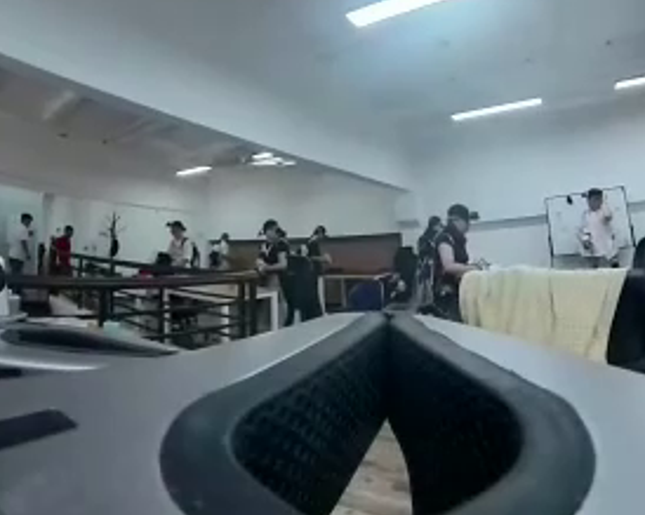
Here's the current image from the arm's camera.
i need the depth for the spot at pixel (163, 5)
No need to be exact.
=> 8 feet
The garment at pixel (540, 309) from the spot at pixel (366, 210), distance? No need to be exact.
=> 19 feet
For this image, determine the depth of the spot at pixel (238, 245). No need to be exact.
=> 22 feet
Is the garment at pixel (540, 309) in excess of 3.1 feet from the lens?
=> No
